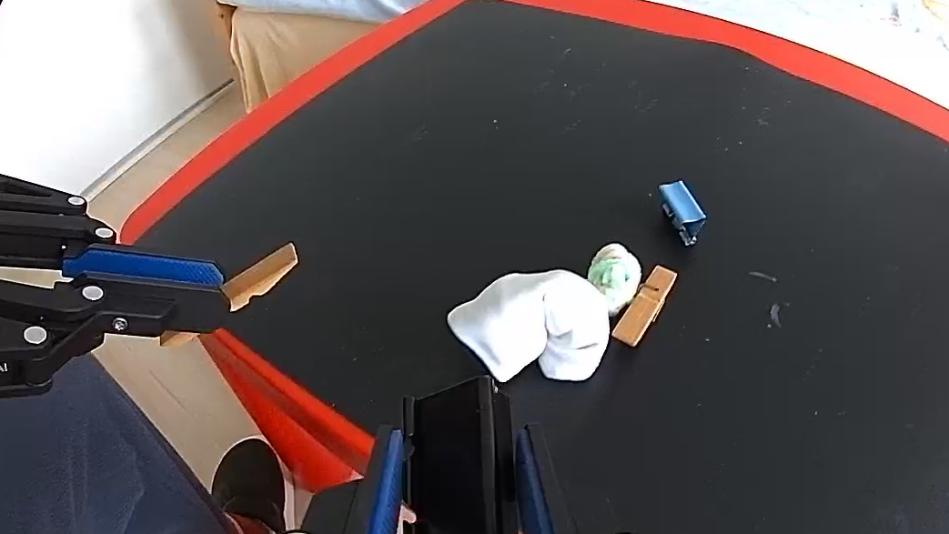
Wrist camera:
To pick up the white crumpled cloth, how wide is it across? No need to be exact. 4 centimeters
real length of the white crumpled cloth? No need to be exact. 7 centimeters
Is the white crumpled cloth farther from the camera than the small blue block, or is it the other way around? the small blue block
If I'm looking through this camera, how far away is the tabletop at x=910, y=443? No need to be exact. 19 centimeters
